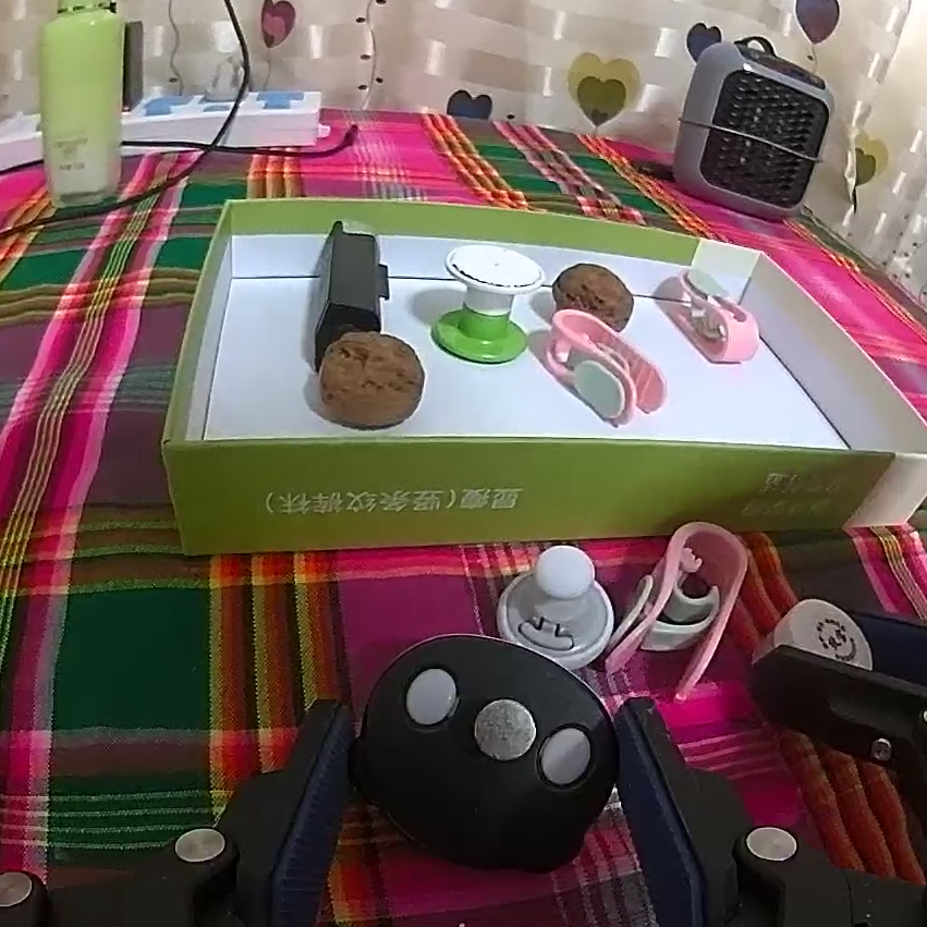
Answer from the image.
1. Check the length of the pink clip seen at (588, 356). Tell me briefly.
around 4.6 cm
